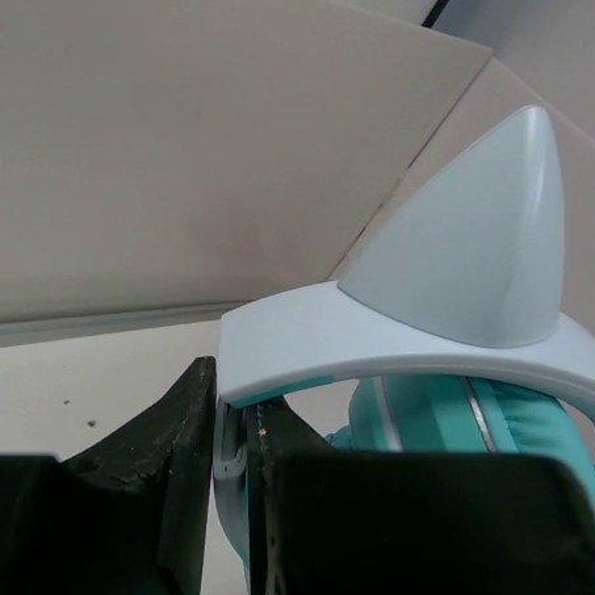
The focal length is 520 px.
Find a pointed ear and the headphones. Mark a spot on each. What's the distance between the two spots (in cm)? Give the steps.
Pointed ear: at (466, 264), depth ≈ 10.2 cm
Headphones: at (445, 321), depth ≈ 10.5 cm
Difference in the image plane ≈ 1.2 cm
Depth difference = 10.5 - 10.2 = 0.3 cm
Total distance = √(difference in the image plane² + depth difference²) = √(1.2² + 0.3²) = 1.2 cm
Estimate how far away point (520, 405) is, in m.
0.11
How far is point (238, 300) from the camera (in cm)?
99.9
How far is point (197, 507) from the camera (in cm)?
11.0
